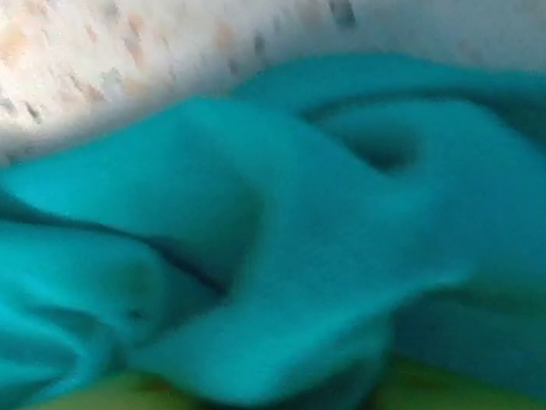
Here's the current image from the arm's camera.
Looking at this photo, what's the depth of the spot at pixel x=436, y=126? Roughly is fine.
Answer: 0.08 meters
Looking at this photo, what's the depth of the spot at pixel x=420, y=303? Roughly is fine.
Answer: 0.08 meters
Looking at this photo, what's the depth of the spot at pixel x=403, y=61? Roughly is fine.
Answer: 0.08 meters
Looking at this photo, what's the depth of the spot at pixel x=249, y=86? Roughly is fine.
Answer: 0.09 meters
